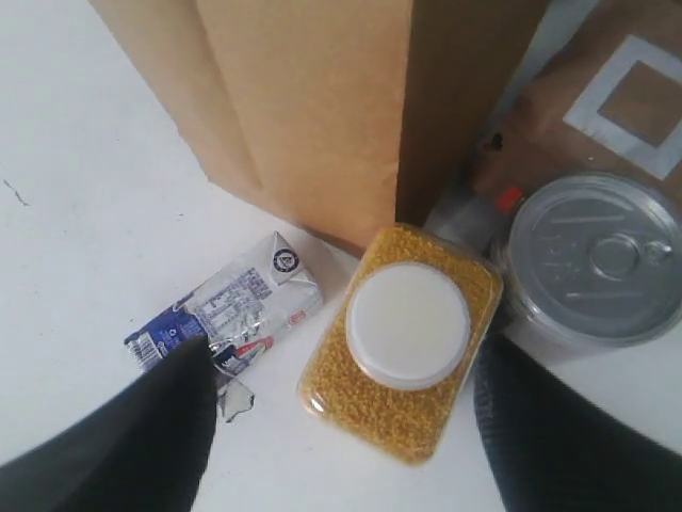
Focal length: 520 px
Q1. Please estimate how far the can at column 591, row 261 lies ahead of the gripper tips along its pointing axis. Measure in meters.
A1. 0.098 m in the pointing direction.

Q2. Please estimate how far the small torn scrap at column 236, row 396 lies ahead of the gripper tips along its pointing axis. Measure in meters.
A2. 0.163 m in the pointing direction.

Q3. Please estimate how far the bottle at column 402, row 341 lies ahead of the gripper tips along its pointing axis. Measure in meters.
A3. 0.044 m in the pointing direction.

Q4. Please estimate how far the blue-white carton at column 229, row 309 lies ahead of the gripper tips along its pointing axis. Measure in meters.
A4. 0.152 m in the pointing direction.

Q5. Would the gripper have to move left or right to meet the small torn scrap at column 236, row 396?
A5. Left, judging by the image.

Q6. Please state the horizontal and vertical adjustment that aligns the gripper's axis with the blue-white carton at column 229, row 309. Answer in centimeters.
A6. The gripper should go 6.2 cm left and 6.8 cm down.

